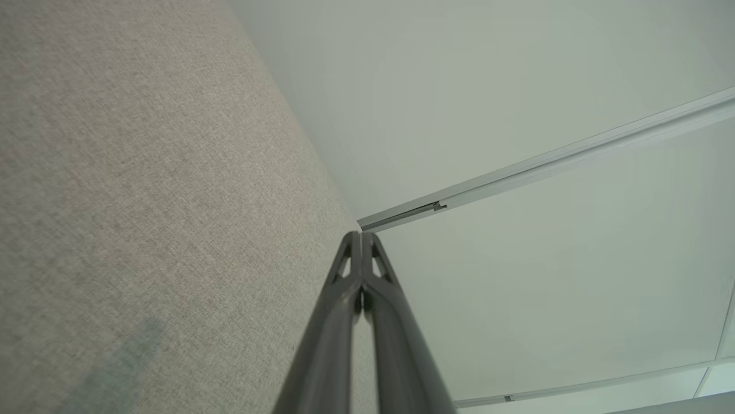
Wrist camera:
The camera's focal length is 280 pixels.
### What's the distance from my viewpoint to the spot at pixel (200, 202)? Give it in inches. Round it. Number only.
7

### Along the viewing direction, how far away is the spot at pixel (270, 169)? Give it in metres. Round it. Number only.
0.27

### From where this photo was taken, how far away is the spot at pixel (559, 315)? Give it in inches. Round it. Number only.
36

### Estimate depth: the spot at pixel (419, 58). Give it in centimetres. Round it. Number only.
58

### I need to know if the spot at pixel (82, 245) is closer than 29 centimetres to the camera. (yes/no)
Yes.

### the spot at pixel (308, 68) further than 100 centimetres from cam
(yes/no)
No.

